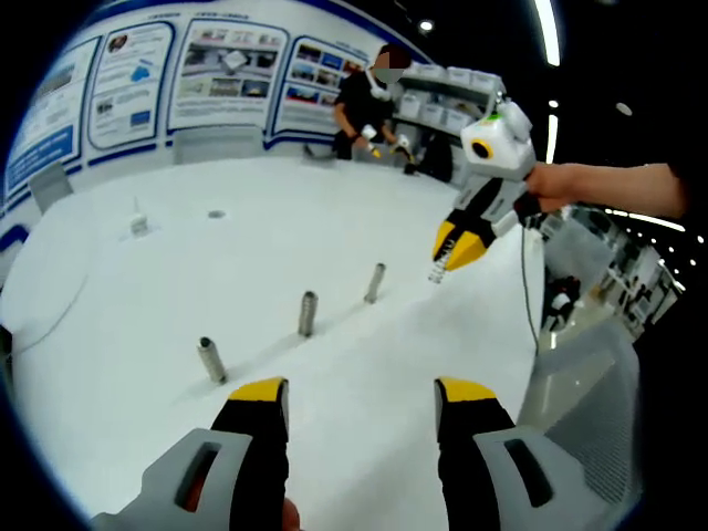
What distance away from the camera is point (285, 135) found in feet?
6.51

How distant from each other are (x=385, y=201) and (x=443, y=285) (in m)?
0.42

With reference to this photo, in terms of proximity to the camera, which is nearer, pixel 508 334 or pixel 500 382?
pixel 500 382

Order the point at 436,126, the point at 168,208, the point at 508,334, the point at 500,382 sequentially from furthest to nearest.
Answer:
the point at 436,126 → the point at 168,208 → the point at 508,334 → the point at 500,382

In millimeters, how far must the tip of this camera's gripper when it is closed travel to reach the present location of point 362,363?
126

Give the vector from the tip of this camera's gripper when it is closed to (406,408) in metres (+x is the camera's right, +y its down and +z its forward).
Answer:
(0.044, 0.077, 0.084)

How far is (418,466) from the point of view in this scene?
149mm

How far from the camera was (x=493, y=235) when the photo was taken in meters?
0.22

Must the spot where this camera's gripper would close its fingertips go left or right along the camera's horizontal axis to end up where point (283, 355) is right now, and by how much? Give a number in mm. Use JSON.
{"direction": "left", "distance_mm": 78}

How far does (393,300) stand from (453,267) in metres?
0.12

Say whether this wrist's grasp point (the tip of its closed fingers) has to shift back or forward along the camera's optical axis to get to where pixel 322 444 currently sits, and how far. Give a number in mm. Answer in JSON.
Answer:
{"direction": "forward", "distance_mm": 40}

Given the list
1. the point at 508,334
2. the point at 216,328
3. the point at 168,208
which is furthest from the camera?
the point at 168,208

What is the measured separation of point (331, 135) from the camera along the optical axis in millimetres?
2334

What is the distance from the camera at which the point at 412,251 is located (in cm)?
48.2

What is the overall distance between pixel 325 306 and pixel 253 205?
0.34 meters

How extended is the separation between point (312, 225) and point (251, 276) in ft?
0.67

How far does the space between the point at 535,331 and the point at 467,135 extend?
1.260ft

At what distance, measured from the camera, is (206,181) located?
555 millimetres

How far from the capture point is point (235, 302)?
0.26 m

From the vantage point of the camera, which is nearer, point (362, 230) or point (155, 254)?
point (155, 254)

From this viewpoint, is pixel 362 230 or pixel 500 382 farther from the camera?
pixel 362 230

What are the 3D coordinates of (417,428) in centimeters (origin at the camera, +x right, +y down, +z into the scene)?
(5.7, 15.0, 18.3)

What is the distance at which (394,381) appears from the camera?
0.23 metres

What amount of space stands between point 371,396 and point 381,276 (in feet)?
0.48

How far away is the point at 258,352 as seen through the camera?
0.698 feet

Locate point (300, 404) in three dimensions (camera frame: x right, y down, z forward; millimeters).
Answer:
(-51, 119, 181)

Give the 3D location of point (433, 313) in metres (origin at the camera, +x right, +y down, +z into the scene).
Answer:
(0.111, 0.063, 0.332)
